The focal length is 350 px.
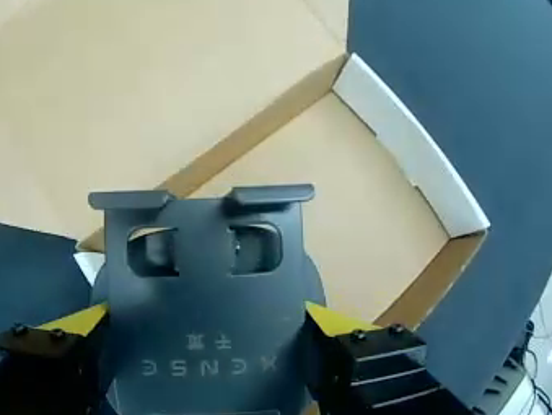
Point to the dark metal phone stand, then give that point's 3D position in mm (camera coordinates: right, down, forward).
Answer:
(201, 272), at (-22, 20, 99)

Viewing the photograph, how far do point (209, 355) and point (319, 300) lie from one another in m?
0.044

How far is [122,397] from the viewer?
0.091 metres

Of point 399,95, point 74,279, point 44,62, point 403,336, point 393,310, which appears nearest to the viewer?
point 403,336

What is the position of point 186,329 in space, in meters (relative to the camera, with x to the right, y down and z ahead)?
(-0.026, 0.037, 0.097)

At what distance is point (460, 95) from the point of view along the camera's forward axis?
10.30 inches

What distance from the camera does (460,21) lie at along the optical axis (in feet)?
0.931

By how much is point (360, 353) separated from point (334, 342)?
1.1cm

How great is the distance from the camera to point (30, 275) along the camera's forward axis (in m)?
0.180

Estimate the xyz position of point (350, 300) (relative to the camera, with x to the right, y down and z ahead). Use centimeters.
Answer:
(5.0, 5.9, 21.3)

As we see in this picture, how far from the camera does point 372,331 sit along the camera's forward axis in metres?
0.090

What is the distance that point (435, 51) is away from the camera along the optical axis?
10.50 inches

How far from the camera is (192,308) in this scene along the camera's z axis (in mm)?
98

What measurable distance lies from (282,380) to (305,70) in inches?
6.39

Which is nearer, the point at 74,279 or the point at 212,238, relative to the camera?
the point at 212,238

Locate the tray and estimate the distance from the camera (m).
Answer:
[370, 199], 0.228 m

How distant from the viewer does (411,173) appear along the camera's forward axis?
0.752 feet

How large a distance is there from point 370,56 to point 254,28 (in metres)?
0.116

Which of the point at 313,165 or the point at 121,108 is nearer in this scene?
the point at 121,108
